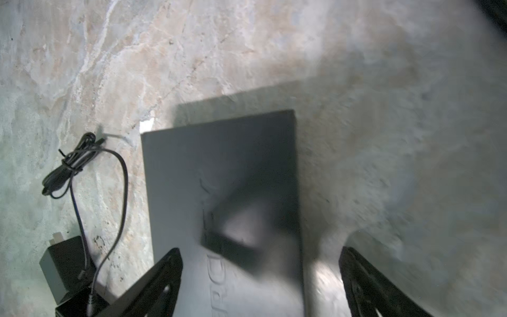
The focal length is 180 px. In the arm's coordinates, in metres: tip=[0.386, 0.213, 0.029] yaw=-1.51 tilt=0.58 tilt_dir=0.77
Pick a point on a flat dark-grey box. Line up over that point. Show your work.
Flat dark-grey box: pixel (219, 169)
Going straight down, the gripper lands at: (258, 257)
Error right in the image: about -0.020 m
Error up in the image: about 0.043 m
Image right, in the arm's axes = (cos(yaw), sin(yaw)) = (cos(-1.51), sin(-1.51)) = (0.061, -0.998)
Image up, in the arm's axes = (-sin(yaw), cos(yaw)) = (0.998, 0.061)
Move = error right * image right + error up * image up = -0.020 * (0.061, -0.998) + 0.043 * (0.998, 0.061) = (0.042, 0.023) m
Target = tip + move = (0.386, 0.213) + (0.042, 0.023) = (0.428, 0.236) m
Length of the move = sqrt(0.042^2 + 0.023^2) = 0.048 m
Lined up already (within 0.02 m)? 0.048 >= 0.02, so no
